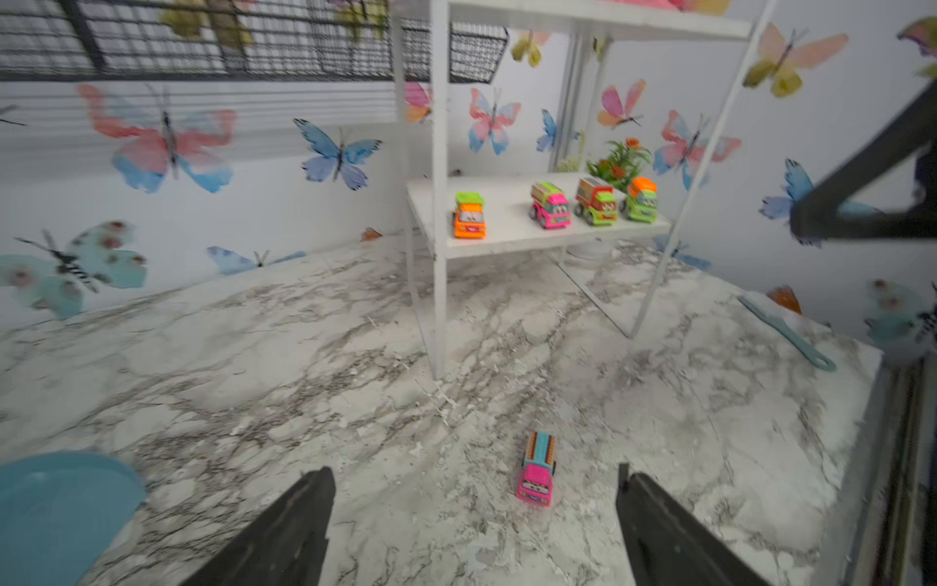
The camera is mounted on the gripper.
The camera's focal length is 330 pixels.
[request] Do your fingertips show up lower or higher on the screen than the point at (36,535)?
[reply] The fingertips are higher in the camera image.
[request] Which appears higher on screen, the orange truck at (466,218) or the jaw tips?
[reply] In the frame, the orange truck at (466,218) appears higher than the jaw tips.
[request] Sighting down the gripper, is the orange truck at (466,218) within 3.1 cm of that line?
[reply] yes
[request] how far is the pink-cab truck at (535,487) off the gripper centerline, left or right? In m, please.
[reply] 0.052 m right or so.
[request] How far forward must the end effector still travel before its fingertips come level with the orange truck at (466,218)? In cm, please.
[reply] 23.6 cm in the pointing direction.
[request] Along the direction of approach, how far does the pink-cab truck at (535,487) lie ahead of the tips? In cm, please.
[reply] 11.8 cm.
